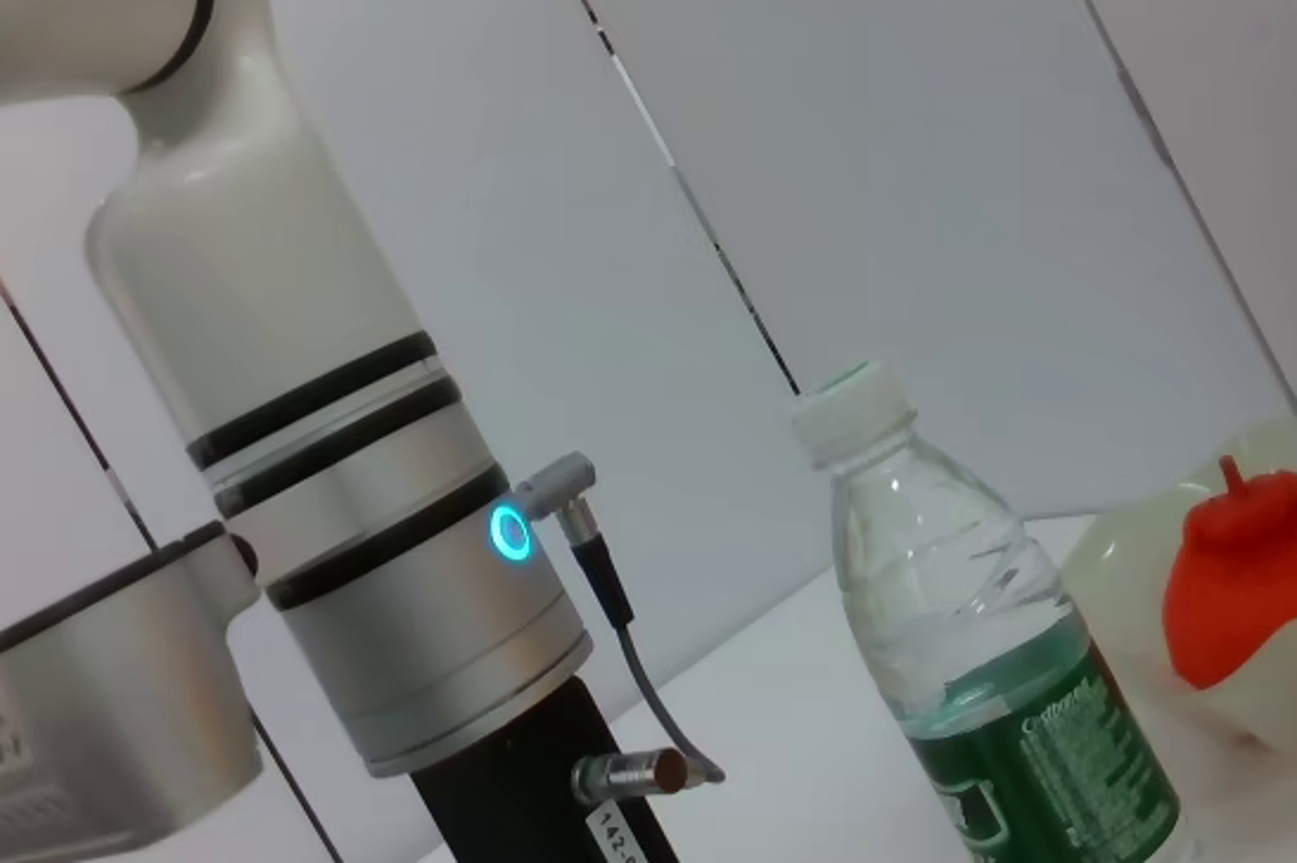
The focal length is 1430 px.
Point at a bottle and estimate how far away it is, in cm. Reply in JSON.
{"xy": [1001, 719], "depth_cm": 37.8}
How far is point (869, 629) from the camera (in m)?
0.394
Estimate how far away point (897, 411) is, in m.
0.387
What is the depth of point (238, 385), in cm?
32.9
